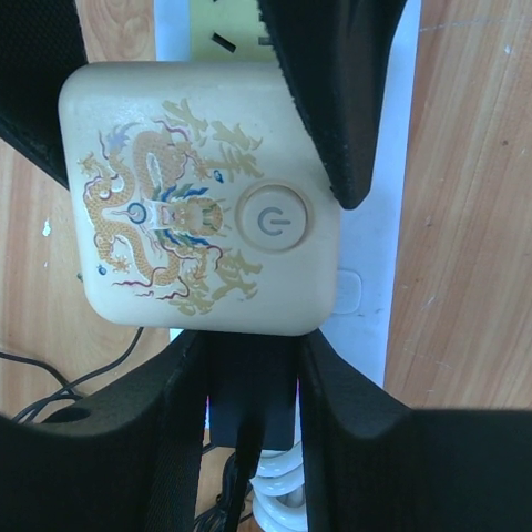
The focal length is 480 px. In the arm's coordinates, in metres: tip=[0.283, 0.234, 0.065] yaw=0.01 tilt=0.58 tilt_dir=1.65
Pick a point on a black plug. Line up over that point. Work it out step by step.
Black plug: at (252, 388)
Spot straight below the gripper: (255, 326)
Gap right in the image ~ 0.001 m
Gap up in the image ~ -0.008 m
Image right, in the arm's axes = (cos(yaw), sin(yaw)) = (cos(0.01), sin(0.01)) = (1.000, 0.010)
Image up, in the arm's axes = (-sin(yaw), cos(yaw)) = (-0.010, 1.000)
Move = gap right * image right + gap up * image up = 0.001 * (1.000, 0.010) + (-0.008) * (-0.010, 1.000) = (0.001, -0.008) m
Target = tip + move = (0.283, 0.234) + (0.001, -0.008) = (0.284, 0.226) m
Length of the move = sqrt(0.001**2 + (-0.008)**2) = 0.008 m
Lined up before moving (within 0.02 m)? 0.008 < 0.02, so yes
